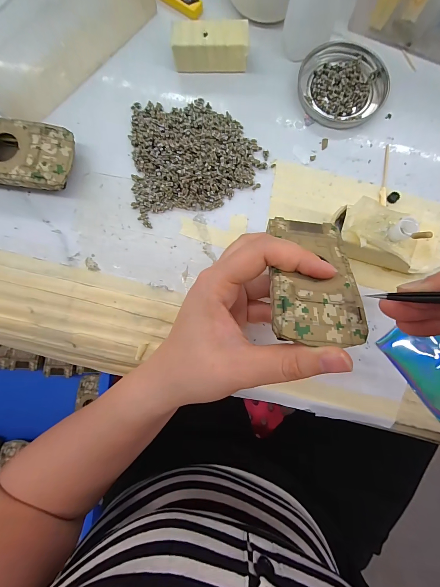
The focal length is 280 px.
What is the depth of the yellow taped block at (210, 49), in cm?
24.5
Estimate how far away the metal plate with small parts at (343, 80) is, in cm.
25.3
